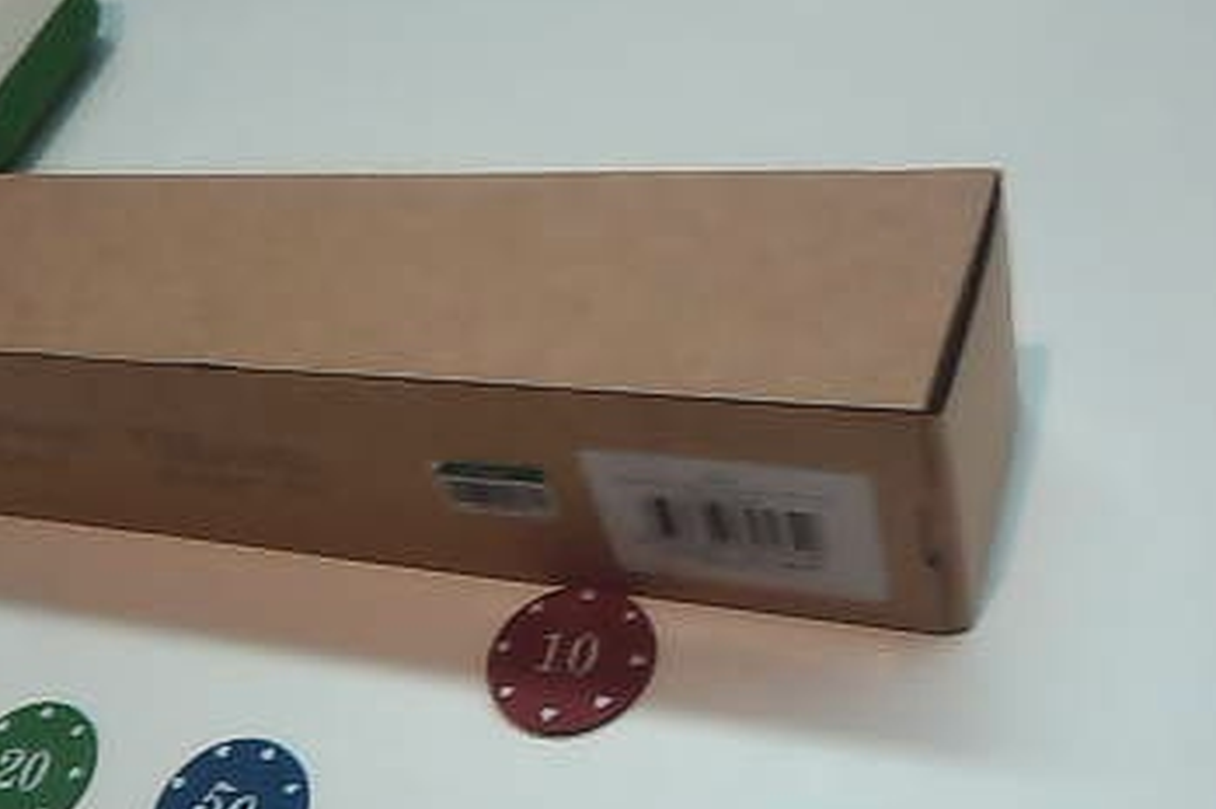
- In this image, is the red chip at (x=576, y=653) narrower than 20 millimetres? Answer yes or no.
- no
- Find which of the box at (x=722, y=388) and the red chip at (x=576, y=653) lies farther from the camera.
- the red chip
